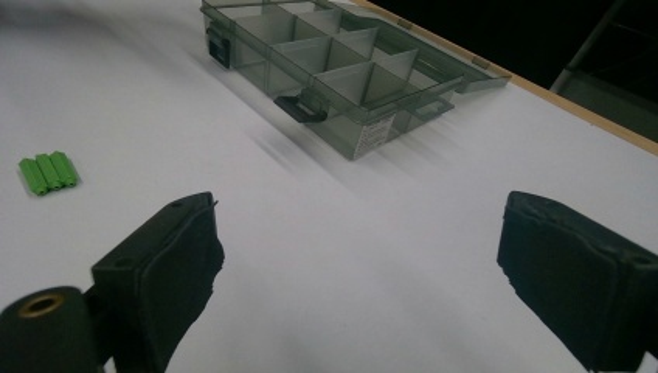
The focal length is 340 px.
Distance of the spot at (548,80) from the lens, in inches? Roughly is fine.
The depth is 58 in.
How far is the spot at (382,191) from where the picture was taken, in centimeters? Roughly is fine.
Close to 22 cm.
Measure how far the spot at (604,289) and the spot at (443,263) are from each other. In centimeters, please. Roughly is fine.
Just about 13 cm.
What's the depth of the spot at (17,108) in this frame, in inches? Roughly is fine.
Somewhere near 8 in.
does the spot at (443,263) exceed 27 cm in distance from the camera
No.
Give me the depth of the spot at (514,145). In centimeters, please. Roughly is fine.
Roughly 30 cm.
